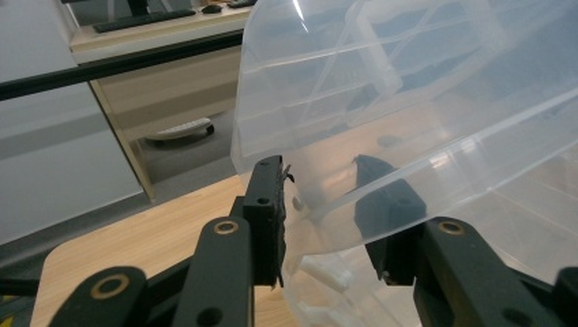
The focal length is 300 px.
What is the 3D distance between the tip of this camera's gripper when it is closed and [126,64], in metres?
0.952

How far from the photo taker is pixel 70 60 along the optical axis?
3.360ft

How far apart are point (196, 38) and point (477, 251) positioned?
131.4cm

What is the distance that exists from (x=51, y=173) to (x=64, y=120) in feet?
0.754

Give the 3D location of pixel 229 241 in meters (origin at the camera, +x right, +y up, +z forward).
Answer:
(-0.013, -0.018, 0.067)

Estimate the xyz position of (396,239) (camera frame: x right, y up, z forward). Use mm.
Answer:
(29, -21, 81)

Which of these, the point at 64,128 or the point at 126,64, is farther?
the point at 64,128

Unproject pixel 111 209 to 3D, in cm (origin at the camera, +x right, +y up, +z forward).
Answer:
(-80.6, -21.3, 133.3)

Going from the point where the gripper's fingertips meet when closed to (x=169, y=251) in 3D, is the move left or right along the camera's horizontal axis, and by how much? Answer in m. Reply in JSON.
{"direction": "left", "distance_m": 0.163}

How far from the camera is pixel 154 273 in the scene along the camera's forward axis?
34.9 centimetres

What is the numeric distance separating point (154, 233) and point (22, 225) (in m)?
1.191

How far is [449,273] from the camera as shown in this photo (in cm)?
6.0

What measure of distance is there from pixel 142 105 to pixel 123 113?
0.081 meters

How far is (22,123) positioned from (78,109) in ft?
0.577

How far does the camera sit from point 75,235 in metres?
1.263

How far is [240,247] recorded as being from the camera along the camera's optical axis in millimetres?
65

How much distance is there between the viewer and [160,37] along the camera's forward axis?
3.703 ft

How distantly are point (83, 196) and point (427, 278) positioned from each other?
1494mm

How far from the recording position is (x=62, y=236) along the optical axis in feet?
4.093

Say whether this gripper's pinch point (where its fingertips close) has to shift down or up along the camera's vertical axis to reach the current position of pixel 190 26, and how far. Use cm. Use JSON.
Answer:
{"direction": "up", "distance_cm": 55.9}

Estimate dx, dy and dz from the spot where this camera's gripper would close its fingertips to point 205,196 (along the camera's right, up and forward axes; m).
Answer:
(-0.140, -0.047, 0.347)

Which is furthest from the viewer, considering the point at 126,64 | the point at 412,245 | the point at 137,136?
the point at 137,136

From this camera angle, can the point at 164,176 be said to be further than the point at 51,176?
Yes

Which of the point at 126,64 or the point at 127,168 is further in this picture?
the point at 127,168

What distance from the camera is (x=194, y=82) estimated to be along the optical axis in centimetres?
130.3

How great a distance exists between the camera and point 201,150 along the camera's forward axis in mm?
1747

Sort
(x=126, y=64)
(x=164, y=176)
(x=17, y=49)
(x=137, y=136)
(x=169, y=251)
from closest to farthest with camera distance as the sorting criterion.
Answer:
1. (x=169, y=251)
2. (x=126, y=64)
3. (x=17, y=49)
4. (x=137, y=136)
5. (x=164, y=176)
